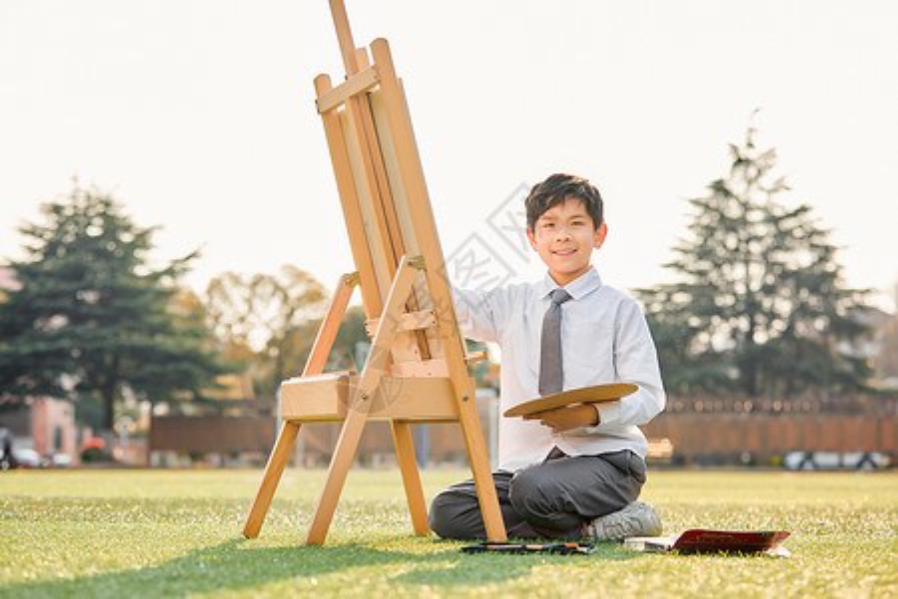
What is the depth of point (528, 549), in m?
3.062
